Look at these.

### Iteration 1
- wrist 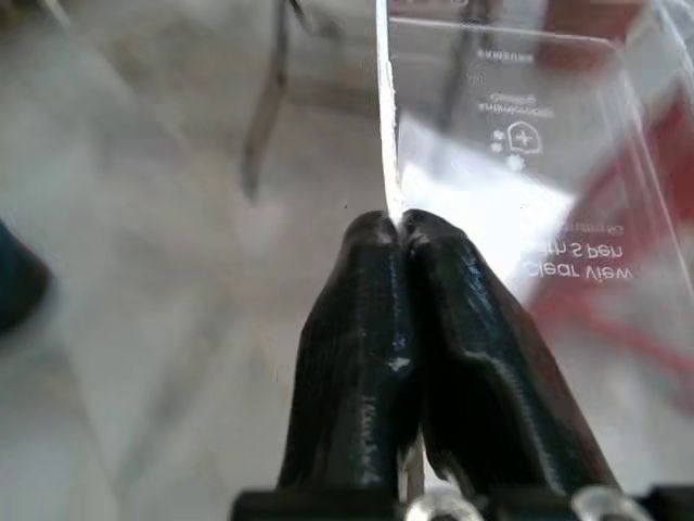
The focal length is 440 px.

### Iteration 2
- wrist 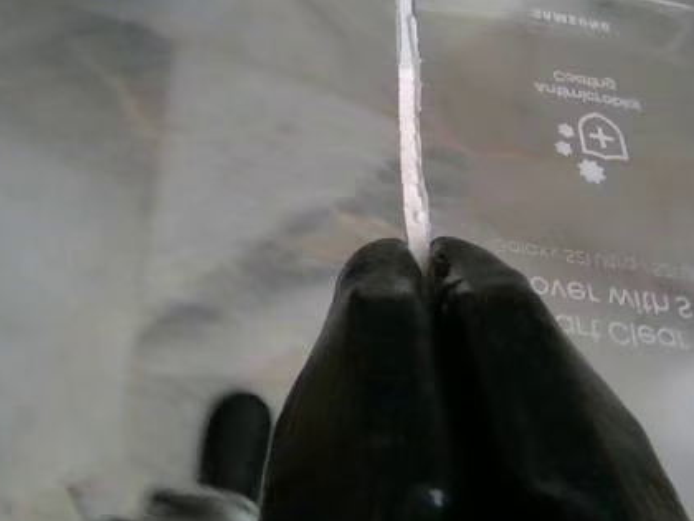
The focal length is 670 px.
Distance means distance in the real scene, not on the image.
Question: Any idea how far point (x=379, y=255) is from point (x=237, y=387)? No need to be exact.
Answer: roughly 0.61 meters

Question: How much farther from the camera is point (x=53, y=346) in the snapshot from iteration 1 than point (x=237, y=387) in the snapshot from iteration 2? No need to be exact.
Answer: 0.28 meters

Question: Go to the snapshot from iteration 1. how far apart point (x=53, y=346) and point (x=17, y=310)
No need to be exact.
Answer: roughly 0.10 meters

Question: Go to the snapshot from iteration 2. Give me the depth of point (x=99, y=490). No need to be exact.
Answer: roughly 0.65 meters

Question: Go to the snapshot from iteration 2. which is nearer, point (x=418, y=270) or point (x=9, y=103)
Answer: point (x=418, y=270)

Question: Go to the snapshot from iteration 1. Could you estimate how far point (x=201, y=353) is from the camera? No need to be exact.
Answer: roughly 0.91 meters

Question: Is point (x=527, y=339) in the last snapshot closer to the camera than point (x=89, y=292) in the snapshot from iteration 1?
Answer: yes

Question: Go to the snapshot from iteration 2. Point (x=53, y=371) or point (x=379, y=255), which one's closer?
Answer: point (x=379, y=255)

